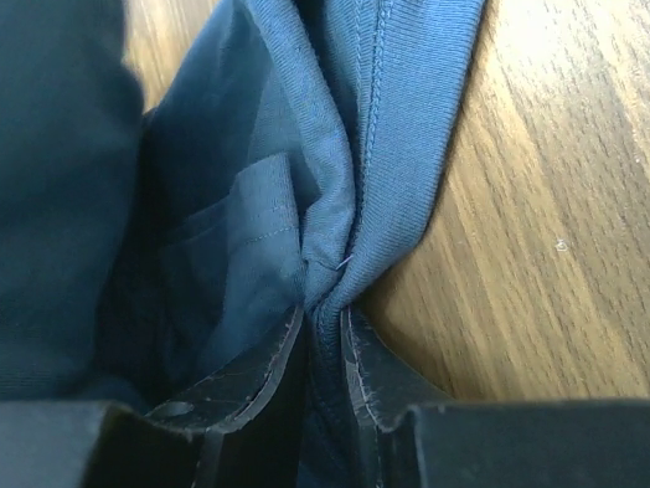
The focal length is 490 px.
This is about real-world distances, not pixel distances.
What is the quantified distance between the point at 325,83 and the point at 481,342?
2.91 inches

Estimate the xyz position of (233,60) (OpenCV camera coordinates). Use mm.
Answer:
(-28, -56, 151)

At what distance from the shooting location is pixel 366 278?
0.405 ft

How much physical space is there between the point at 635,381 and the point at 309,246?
7.7cm

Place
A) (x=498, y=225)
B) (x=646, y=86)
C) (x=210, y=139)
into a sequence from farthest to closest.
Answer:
(x=210, y=139)
(x=498, y=225)
(x=646, y=86)

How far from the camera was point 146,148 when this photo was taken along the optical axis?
0.183 meters

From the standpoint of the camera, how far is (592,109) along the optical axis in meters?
0.086

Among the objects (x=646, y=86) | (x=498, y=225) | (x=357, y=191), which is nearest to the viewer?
(x=646, y=86)

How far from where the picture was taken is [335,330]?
128mm

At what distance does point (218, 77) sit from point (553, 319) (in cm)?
11.9

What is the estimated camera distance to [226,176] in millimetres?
160

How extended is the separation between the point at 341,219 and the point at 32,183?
7.2cm

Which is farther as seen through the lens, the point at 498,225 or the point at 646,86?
the point at 498,225

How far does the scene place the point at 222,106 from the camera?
157 millimetres

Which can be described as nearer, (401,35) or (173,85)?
(401,35)

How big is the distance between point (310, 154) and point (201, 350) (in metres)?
0.079

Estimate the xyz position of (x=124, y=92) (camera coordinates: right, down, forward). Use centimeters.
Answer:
(-5.7, -4.3, 14.2)

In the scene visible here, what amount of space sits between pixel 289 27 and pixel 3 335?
0.327 ft

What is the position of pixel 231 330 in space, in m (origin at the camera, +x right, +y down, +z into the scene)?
(-0.028, 0.027, 0.150)

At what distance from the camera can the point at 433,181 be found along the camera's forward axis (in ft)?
0.368

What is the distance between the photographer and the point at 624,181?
3.28 inches

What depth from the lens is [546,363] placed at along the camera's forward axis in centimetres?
9.7

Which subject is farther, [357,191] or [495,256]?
[357,191]
